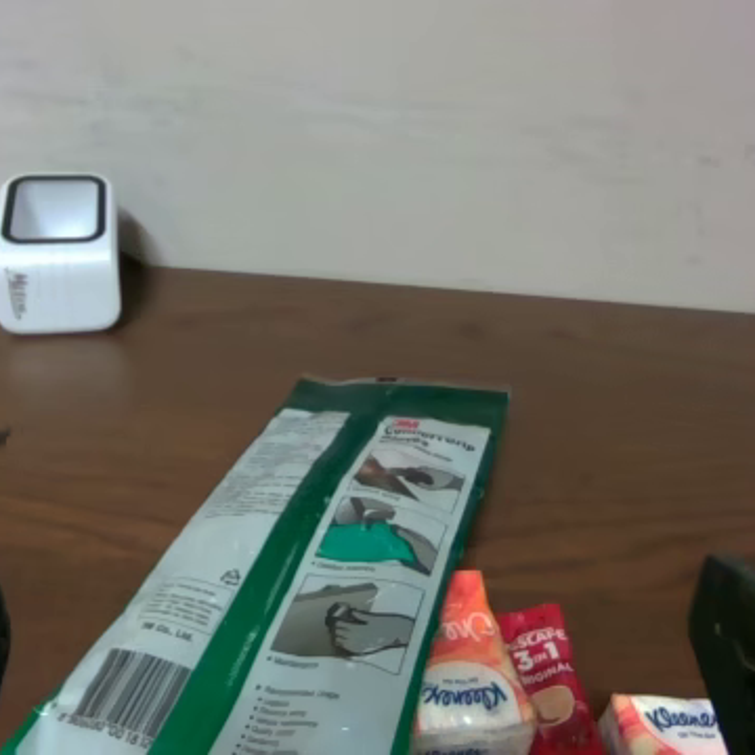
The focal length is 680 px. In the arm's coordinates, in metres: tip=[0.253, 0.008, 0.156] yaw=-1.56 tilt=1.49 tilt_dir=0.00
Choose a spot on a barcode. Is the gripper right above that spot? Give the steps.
Barcode: pixel (135, 688)
Spot straight below the gripper: below the picture
Gap right in the picture ≈ -0.066 m
Gap up in the picture ≈ 0.094 m
Picture right, in the arm's axes = (cos(yaw), sin(yaw)) = (cos(-1.56), sin(-1.56)) = (0.011, -1.000)
Picture up, in the arm's axes = (-sin(yaw), cos(yaw)) = (1.000, 0.011)
Move = gap right × picture right + gap up × picture up = -0.066 × (0.011, -1.000) + 0.094 × (1.000, 0.011) = (0.093, 0.067) m
Goal = tip + move = (0.253, 0.008) + (0.093, 0.067) = (0.346, 0.075) m
Distance to move = √(0.093² + 0.067²) = 0.115 m
Lined up (within 0.02 m)? 0.115 ≥ 0.02, so no
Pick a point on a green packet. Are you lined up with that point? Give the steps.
Green packet: pixel (254, 659)
Spot straight below the gripper: below the picture
Gap right in the picture ≈ -0.024 m
Gap up in the picture ≈ 0.103 m
Picture right, in the arm's axes = (cos(yaw), sin(yaw)) = (cos(-1.56), sin(-1.56)) = (0.011, -1.000)
Picture up, in the arm's axes = (-sin(yaw), cos(yaw)) = (1.000, 0.011)
Move = gap right × picture right + gap up × picture up = -0.024 × (0.011, -1.000) + 0.103 × (1.000, 0.011) = (0.103, 0.025) m
Goal = tip + move = (0.253, 0.008) + (0.103, 0.025) = (0.356, 0.033) m
Distance to move = √(0.103² + 0.025²) = 0.106 m
Lined up (within 0.02 m)? 0.106 ≥ 0.02, so no
